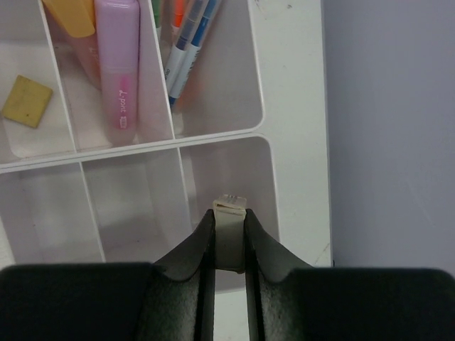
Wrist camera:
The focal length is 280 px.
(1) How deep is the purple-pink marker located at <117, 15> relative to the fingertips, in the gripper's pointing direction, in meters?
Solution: 0.085 m.
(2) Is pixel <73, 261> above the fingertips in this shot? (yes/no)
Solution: No.
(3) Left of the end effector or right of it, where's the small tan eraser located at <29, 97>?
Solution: Left.
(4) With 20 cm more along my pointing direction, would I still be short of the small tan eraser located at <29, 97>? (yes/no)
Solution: No.
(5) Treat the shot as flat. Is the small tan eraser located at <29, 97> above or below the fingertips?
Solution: Above.
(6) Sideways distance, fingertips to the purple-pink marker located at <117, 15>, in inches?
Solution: 2.5 in to the left.
